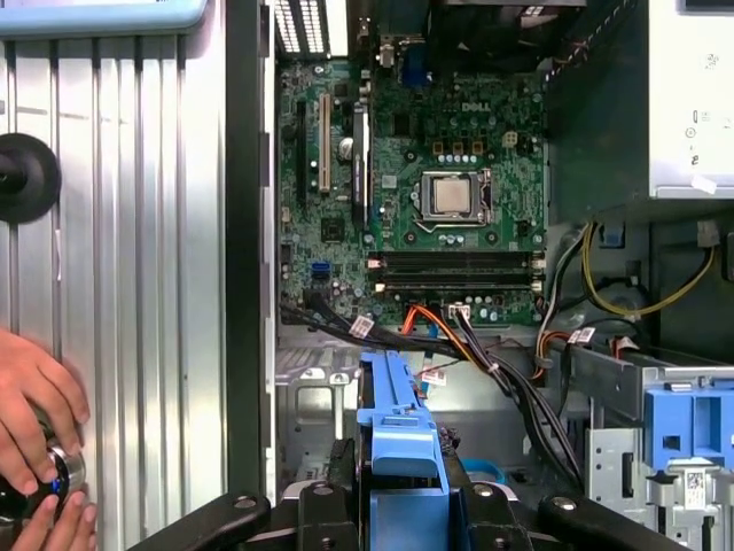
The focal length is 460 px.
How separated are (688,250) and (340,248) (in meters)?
0.30

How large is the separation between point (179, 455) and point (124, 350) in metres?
0.11

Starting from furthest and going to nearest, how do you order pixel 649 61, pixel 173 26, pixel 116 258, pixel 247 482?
pixel 116 258, pixel 173 26, pixel 649 61, pixel 247 482

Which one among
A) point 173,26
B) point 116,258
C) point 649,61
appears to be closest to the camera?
point 649,61

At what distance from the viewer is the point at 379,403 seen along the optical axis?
170 millimetres

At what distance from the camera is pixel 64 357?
0.43 metres

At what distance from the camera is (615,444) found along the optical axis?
27.6 cm

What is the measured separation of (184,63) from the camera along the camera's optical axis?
428mm

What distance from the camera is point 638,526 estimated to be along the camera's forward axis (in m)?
0.10

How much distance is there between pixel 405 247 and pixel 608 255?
0.645 feet

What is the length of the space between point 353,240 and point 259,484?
224 millimetres

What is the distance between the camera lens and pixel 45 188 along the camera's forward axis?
16.62 inches

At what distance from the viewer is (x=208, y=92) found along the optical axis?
16.90 inches

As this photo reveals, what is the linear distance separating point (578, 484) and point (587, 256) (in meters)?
0.19

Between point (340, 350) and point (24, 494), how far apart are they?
0.958 feet

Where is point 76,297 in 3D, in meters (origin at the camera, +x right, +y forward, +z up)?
(-0.276, 0.430, -0.015)

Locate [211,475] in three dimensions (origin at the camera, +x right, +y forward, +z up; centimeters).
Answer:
(-14.8, 43.5, -18.7)

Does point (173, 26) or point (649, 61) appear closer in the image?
point (649, 61)

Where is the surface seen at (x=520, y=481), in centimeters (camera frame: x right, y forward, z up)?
(14.5, 42.4, -18.7)

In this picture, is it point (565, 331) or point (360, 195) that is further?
point (565, 331)

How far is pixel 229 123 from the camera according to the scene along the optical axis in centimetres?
25.9

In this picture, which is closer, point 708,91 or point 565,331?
point 708,91

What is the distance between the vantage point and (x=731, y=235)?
284 millimetres
